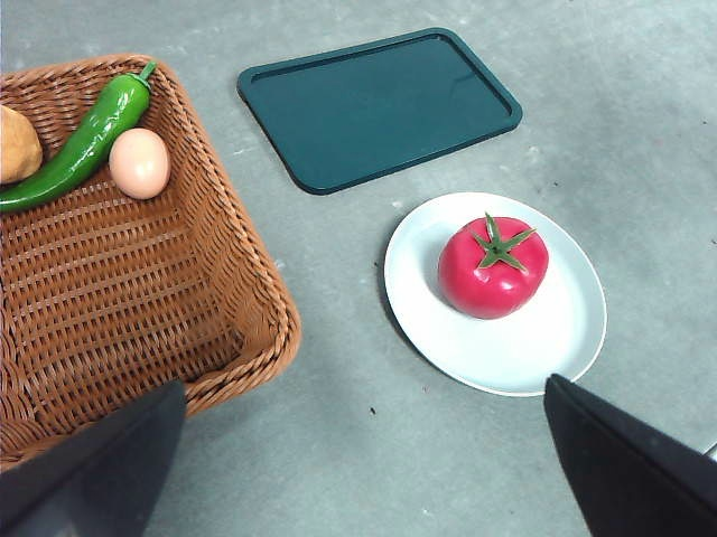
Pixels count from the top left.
Give the green pepper's coordinates in the camera frame, in inches, with axes x right, y down, z forward.
Answer: (-7.3, -5.0, 15.3)
pos of the egg relative to cam, x right, y down, z forward, in inches
Answer: (-6.7, -3.4, 14.9)
